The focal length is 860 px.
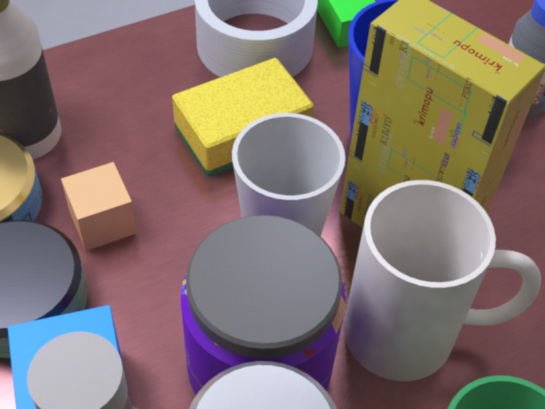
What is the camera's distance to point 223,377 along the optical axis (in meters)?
0.405

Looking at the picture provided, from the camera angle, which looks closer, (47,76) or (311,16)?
(47,76)

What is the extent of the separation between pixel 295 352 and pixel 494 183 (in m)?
0.172

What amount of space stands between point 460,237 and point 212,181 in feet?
0.642

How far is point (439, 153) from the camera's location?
49.1 centimetres

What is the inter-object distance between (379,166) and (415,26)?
105 millimetres

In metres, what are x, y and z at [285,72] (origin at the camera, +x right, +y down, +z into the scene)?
(0.010, -0.098, 0.636)

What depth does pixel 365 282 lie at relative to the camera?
47.4 cm

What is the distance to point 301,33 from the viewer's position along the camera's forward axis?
0.651 metres

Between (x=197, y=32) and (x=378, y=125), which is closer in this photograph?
(x=378, y=125)

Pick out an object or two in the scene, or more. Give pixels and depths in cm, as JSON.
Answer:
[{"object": "cup", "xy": [288, 168], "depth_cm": 55.8}, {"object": "cube", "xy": [99, 206], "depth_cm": 55.4}, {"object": "box", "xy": [435, 106], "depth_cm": 47.0}]

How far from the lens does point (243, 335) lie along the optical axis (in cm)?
42.5

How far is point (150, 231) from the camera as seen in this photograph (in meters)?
0.588

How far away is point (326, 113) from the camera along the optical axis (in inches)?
25.98

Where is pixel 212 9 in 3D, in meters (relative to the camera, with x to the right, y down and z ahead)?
(-0.049, -0.157, 0.692)

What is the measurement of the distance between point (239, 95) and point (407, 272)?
0.587 ft

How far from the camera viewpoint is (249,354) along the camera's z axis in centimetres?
43.0

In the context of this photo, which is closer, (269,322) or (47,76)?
(269,322)
